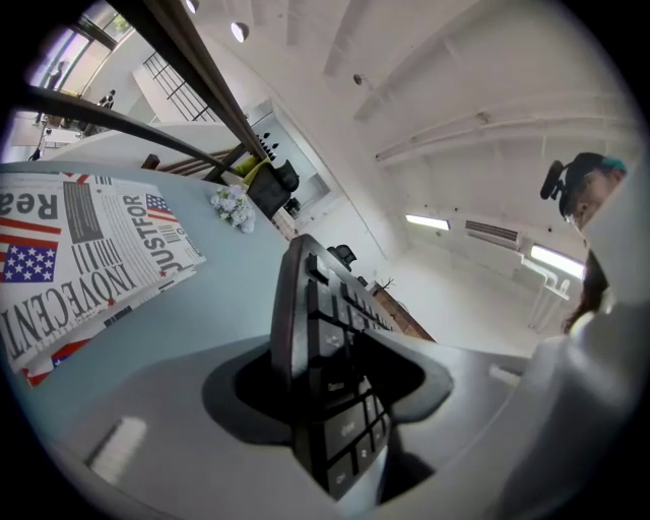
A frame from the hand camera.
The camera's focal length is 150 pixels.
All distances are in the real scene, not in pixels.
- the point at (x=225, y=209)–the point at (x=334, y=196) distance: 4.90 m
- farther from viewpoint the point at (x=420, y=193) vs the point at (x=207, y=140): The point at (x=420, y=193)
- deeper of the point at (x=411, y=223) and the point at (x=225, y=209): The point at (x=411, y=223)
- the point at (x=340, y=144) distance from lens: 3.12 m
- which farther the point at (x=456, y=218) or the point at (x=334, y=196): The point at (x=334, y=196)
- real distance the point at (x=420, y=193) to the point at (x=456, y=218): 1.00 m
